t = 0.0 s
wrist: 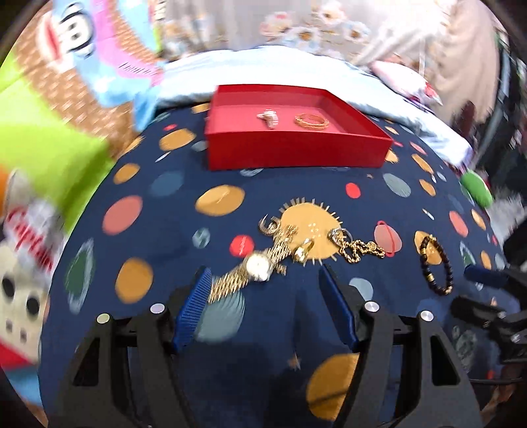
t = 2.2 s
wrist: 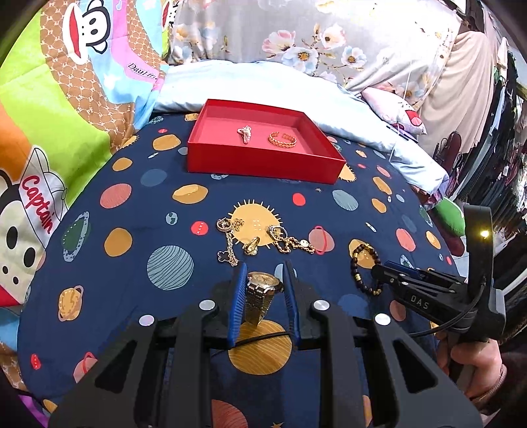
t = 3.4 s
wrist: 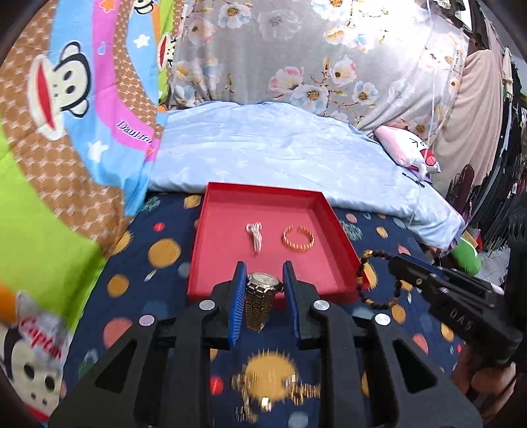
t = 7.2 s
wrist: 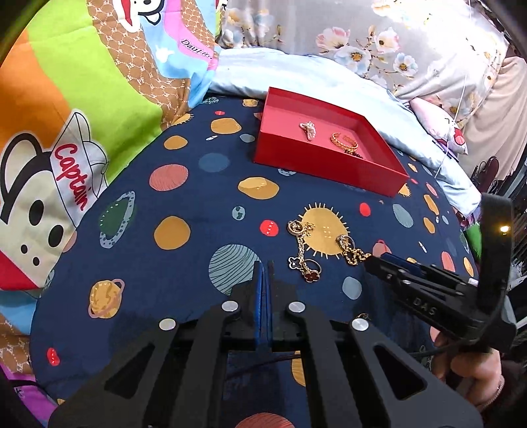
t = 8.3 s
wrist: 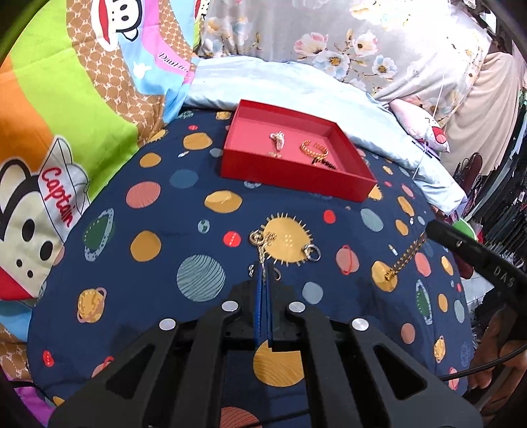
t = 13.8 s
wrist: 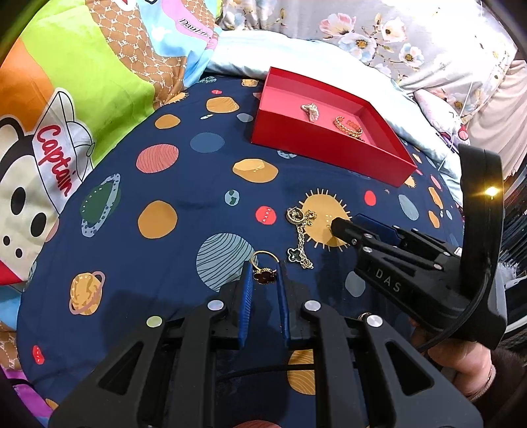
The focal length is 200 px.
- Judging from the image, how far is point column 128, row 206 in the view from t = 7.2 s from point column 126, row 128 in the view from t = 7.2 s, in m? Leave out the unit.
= 0.109
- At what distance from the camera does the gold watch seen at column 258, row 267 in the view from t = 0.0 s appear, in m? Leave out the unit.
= 0.144
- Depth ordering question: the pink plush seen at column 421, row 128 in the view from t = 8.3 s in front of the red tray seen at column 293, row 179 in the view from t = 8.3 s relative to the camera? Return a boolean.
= false
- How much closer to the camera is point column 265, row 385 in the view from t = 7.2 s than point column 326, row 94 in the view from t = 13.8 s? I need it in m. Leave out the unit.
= 0.262
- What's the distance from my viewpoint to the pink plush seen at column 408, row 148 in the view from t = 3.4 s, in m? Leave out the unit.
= 0.856
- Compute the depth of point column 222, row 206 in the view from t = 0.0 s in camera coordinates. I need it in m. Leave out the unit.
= 0.190
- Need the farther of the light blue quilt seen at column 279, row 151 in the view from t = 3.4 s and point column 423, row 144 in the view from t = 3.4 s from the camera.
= point column 423, row 144 in the view from t = 3.4 s
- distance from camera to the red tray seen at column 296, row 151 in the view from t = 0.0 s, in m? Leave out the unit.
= 0.220
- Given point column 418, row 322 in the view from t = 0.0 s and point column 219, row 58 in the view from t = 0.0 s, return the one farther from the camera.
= point column 219, row 58 in the view from t = 0.0 s
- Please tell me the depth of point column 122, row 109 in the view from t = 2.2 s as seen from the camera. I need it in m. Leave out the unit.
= 0.321
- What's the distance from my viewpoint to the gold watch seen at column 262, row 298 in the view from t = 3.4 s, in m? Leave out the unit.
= 0.113
